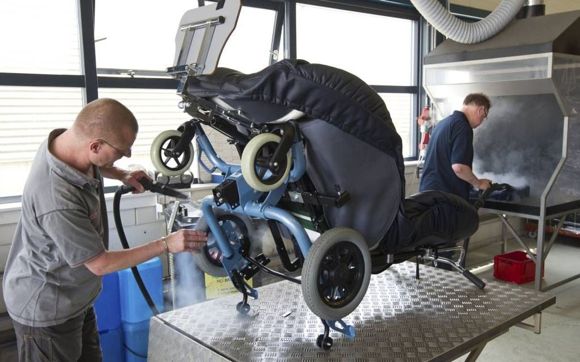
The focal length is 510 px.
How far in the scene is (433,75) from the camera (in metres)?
4.66

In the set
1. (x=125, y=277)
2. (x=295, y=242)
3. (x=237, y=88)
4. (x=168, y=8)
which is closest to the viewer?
(x=237, y=88)

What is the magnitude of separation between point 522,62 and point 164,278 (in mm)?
3185

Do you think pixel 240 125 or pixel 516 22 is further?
pixel 516 22

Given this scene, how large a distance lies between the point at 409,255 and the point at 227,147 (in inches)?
79.6

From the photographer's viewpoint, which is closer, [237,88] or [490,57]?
[237,88]

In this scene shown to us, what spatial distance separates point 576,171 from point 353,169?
3.61 metres

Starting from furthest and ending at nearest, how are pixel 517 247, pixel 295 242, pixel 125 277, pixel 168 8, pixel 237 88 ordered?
pixel 517 247, pixel 168 8, pixel 125 277, pixel 295 242, pixel 237 88

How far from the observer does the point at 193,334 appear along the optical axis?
6.89 feet

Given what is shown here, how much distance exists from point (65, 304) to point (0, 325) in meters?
1.54

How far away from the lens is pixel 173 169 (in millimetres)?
2021

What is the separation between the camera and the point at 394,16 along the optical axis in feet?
19.0

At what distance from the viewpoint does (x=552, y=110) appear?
174 inches

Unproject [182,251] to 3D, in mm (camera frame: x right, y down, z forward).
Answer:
(-403, 262, 1887)

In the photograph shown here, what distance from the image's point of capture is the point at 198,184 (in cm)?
404

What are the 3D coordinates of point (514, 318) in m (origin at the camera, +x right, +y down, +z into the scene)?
(0.98, 0.60, 2.21)

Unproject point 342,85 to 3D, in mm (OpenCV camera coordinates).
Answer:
(177, -326, 1720)

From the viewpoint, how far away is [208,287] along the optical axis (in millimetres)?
3303

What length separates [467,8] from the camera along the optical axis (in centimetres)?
599

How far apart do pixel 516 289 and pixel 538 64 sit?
2.01m

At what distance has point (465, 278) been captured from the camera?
2.79 metres

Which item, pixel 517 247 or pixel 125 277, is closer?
pixel 125 277

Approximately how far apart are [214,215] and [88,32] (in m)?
2.13
